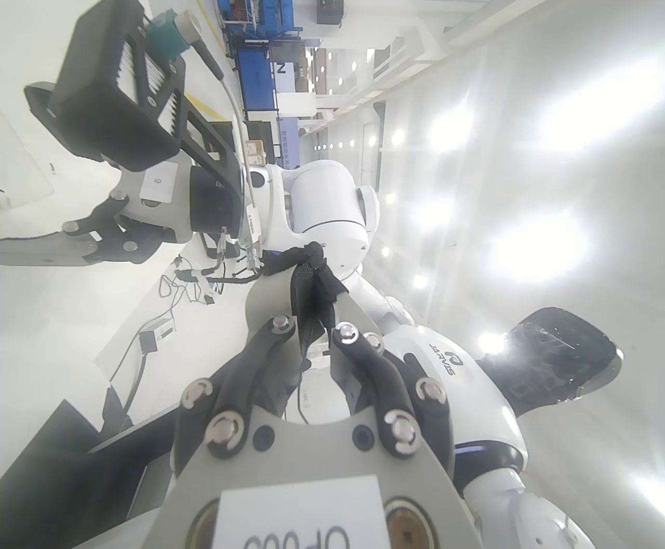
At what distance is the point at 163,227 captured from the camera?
0.181 m

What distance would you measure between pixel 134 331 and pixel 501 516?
5.447 ft

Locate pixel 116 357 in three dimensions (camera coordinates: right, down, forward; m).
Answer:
(-1.035, 0.431, 1.176)

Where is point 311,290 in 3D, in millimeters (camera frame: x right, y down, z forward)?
(-4, 10, 126)

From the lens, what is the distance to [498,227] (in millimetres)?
3687

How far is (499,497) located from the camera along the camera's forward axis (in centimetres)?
35.6

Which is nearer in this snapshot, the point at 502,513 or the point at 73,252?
the point at 73,252

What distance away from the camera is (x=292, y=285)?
11.3 centimetres

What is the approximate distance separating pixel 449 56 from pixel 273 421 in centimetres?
624.7

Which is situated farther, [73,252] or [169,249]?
[169,249]

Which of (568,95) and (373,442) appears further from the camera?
(568,95)

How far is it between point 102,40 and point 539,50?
5075mm

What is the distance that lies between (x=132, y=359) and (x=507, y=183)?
15.867ft

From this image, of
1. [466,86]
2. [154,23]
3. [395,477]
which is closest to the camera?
[395,477]

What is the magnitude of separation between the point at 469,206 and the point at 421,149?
1.719m

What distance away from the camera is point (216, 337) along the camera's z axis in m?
2.480

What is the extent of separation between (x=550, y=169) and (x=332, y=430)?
4.463 meters

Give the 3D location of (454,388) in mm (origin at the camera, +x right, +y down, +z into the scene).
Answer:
(242, 207, 416)

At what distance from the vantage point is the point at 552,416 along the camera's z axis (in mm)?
3189

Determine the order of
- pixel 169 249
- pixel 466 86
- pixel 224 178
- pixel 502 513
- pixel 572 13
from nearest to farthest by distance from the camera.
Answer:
pixel 224 178 < pixel 502 513 < pixel 169 249 < pixel 572 13 < pixel 466 86

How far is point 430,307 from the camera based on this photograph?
501.0cm

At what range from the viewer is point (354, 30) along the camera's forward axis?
470.7cm

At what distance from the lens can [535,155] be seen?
3164 mm
